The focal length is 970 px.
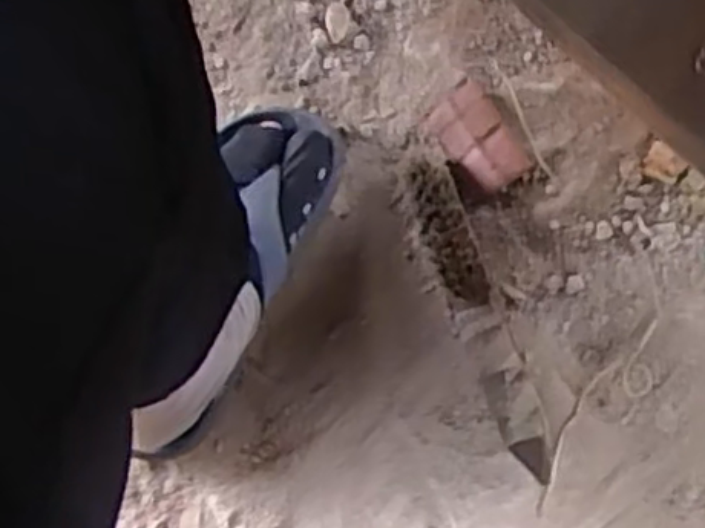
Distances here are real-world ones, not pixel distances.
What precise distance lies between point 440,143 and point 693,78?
279 mm

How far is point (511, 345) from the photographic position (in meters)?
0.637

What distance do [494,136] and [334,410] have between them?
8.61 inches

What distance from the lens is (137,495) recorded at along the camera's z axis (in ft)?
2.306

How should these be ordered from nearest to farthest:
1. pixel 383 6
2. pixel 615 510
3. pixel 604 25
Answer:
pixel 604 25
pixel 615 510
pixel 383 6

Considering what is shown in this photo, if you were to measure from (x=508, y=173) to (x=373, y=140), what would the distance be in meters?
0.106

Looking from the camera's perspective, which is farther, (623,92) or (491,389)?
(491,389)

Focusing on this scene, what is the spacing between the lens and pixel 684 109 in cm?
43.0

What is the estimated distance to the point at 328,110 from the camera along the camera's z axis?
28.51 inches

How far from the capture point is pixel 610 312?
0.655 metres

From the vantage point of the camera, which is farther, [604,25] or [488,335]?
[488,335]

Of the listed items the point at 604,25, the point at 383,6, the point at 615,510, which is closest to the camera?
the point at 604,25

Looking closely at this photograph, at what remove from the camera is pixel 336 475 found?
676mm

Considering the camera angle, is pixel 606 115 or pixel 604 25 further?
pixel 606 115

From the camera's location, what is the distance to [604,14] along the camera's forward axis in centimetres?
43.8

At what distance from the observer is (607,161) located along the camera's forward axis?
0.661 metres

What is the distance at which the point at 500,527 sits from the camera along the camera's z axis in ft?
2.104

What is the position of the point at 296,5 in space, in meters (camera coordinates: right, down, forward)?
(-0.041, -0.196, 0.739)

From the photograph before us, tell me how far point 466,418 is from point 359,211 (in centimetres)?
16.3

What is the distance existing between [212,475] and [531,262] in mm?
260

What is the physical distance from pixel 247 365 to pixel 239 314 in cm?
10.1

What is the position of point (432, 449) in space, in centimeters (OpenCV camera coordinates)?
(5.5, 12.3, 66.0)

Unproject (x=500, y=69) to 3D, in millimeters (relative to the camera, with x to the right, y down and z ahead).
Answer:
(107, -141, 691)
